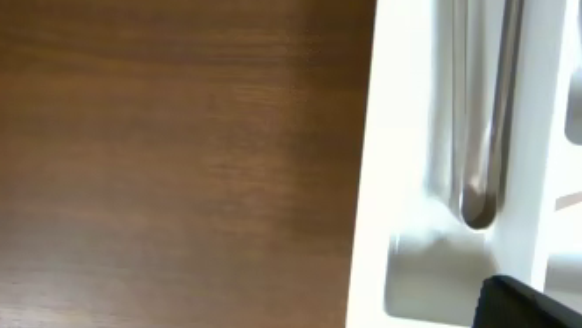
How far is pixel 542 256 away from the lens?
1.044 ft

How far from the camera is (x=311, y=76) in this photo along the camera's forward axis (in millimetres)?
355

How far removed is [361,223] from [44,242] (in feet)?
0.729

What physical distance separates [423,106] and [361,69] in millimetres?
42

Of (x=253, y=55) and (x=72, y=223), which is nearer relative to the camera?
(x=253, y=55)

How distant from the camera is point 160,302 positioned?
0.387 m

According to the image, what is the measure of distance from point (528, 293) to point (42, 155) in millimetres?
352

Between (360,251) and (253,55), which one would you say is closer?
(360,251)

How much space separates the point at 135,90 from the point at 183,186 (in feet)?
0.232

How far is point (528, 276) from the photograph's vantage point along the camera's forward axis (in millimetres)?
325

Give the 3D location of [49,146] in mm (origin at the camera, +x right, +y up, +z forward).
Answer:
(-166, 11, 374)

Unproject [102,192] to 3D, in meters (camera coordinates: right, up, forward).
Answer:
(-0.128, -0.019, 0.377)

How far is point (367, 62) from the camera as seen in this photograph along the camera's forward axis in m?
0.351

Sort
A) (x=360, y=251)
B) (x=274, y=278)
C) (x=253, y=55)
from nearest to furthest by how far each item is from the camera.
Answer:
(x=360, y=251) → (x=253, y=55) → (x=274, y=278)

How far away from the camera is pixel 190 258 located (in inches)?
14.95

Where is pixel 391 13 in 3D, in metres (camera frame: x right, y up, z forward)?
(0.051, 0.078, 0.297)

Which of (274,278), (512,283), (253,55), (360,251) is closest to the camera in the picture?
(512,283)

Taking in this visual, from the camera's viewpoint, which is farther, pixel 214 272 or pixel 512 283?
pixel 214 272

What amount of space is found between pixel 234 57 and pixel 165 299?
0.168 m

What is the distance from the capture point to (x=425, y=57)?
1.138 ft

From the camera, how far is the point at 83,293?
390 millimetres

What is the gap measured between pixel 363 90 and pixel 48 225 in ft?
0.762

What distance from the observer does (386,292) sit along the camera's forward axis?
33.2cm
